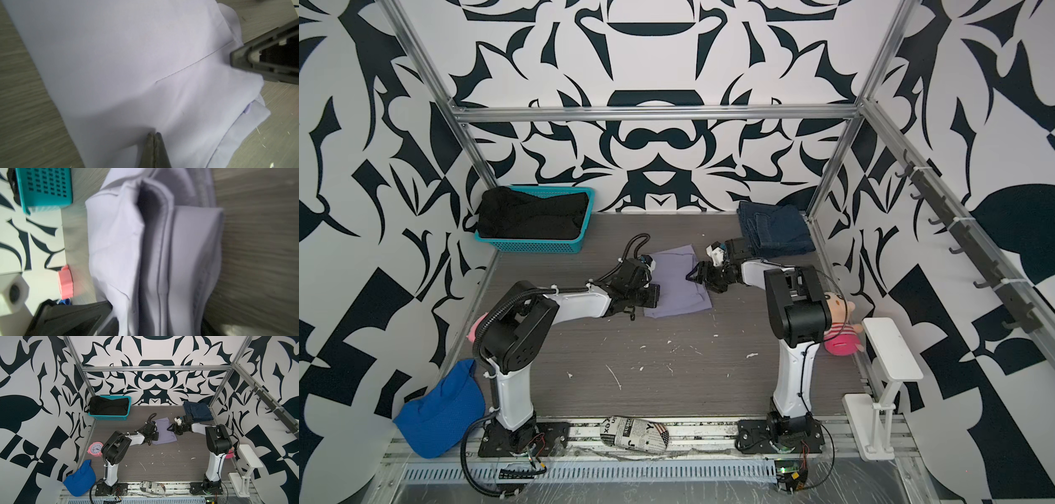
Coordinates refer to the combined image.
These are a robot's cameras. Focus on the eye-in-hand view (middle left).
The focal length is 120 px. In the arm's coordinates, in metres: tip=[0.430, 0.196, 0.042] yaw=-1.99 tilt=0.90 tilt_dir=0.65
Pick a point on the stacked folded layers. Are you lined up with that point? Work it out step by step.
Stacked folded layers: pixel (160, 274)
Going straight down, the gripper lands at: (156, 321)
Gap right in the image ≈ 0.012 m
Gap up in the image ≈ 0.038 m
Image right, in the arm's axes = (cos(yaw), sin(yaw)) = (cos(-1.99), sin(-1.99)) = (-0.407, -0.913)
Image up, in the arm's axes = (-sin(yaw), cos(yaw)) = (0.913, -0.407)
Move = gap right × image right + gap up × image up = 0.012 × (-0.407, -0.913) + 0.038 × (0.913, -0.407) = (0.030, -0.026) m
Goal = tip + move = (0.430, 0.196) + (0.030, -0.026) = (0.460, 0.170) m
Length of the move = √(0.030² + (-0.026)²) = 0.040 m
Lined up (within 0.02 m)? 0.040 ≥ 0.02, so no
